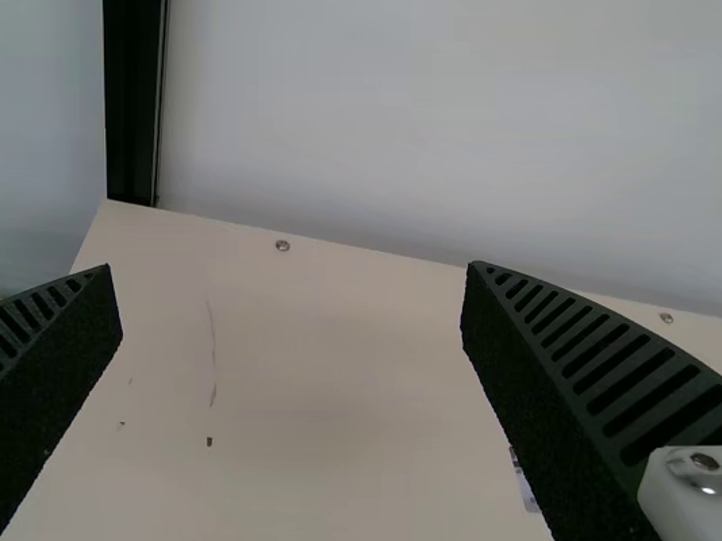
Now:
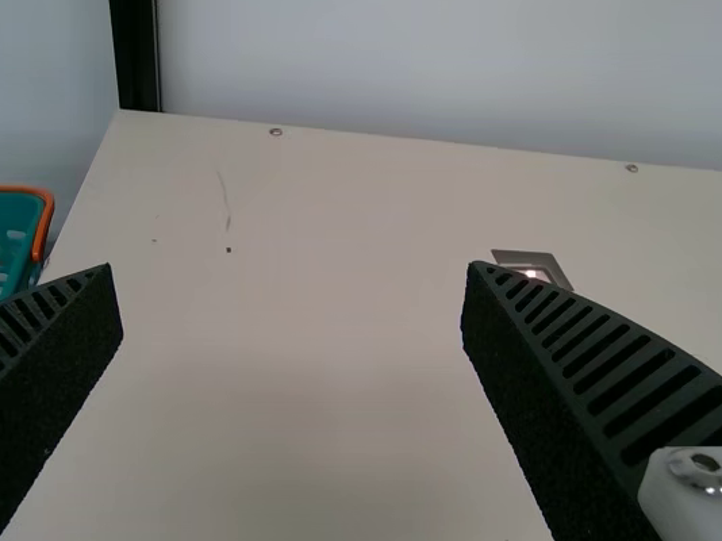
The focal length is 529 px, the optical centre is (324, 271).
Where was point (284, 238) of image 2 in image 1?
[277, 417]
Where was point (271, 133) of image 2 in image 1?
[276, 246]
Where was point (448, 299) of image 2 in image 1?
[455, 522]
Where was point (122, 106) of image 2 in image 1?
[110, 195]
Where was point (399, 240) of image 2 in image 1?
[408, 422]
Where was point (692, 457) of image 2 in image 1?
on the gripper
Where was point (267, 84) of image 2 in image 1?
[279, 178]
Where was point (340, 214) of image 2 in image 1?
[344, 379]
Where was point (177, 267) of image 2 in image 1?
[147, 464]
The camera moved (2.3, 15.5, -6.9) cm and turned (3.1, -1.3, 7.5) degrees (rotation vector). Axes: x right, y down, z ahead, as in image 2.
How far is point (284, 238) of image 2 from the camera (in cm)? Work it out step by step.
Same point in image 1: (277, 417)
Lens distortion: small
Without the rotation = (277, 417) rotated by (-3.1, 1.3, -7.5) degrees = (310, 452)
Disparity in y = 452 - 238 = 214 px
Pixels from centre = 452 - 271 = 181 px
Depth = (focal length * move down - pixels from centre * move ahead) / disparity = (529 * 15.5 - 181 * (-6.9)) / 214 = (8199.5 - (-1248.9)) / 214 = 9448.4 / 214 = 44.2 cm
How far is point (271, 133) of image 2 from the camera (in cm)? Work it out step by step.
Same point in image 1: (276, 246)
Lens distortion: small
Without the rotation = (276, 246) rotated by (-3.1, 1.3, -7.5) degrees = (287, 280)
Disparity in y = 280 - 133 = 147 px
Pixels from centre = 280 - 271 = 9 px
Depth = (focal length * move down - pixels from centre * move ahead) / disparity = (529 * 15.5 - 9 * (-6.9)) / 147 = (8199.5 - (-62.1)) / 147 = 8261.6 / 147 = 56.2 cm
